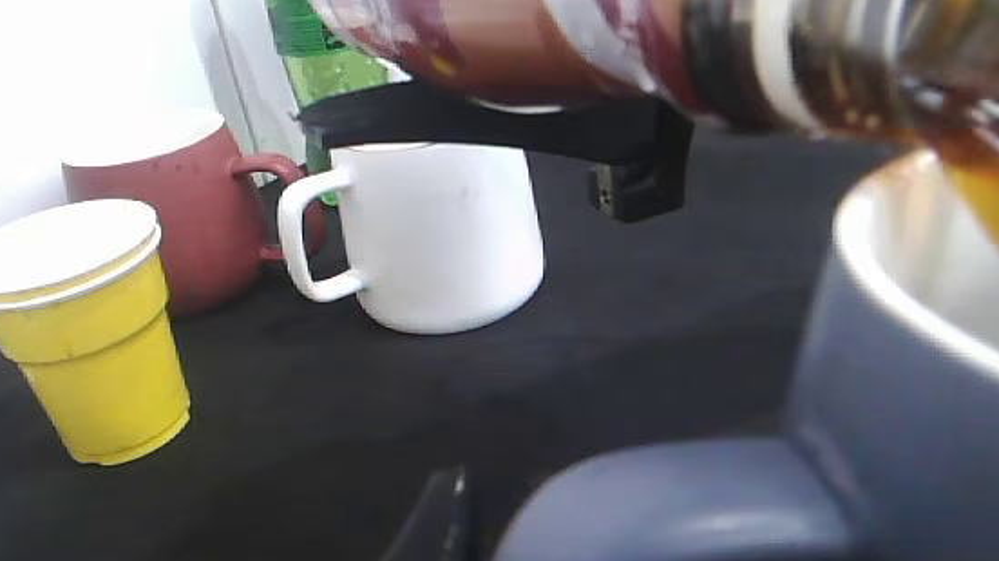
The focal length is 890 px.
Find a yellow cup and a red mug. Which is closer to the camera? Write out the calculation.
Yellow cup: pixel (91, 323), depth ≈ 30.8 cm
Red mug: pixel (172, 196), depth ≈ 41.0 cm
Compare the depths: 30.8 < 41.0
Closer: yellow cup
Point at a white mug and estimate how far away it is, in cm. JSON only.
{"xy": [435, 232], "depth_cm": 35.4}
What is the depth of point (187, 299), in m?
0.424
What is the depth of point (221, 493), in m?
0.308
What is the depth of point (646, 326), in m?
0.356
